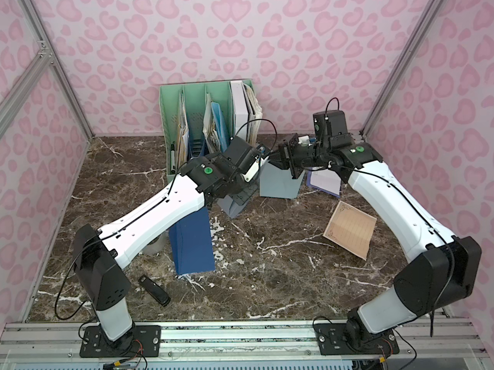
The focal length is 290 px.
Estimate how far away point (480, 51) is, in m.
0.750
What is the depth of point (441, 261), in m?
0.418
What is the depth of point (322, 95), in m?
1.135
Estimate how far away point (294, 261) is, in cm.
88.6
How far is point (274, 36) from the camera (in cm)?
95.6
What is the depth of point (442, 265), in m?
0.417
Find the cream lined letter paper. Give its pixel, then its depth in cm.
(348, 227), 95.6 cm
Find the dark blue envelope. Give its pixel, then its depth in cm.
(192, 245), 92.1 cm
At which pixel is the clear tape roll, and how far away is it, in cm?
(161, 244), 89.4 cm
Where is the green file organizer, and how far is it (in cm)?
(201, 118), 90.8 cm
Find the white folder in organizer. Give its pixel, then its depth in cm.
(240, 109), 93.4 cm
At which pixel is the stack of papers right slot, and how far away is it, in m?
(255, 124), 0.941 m
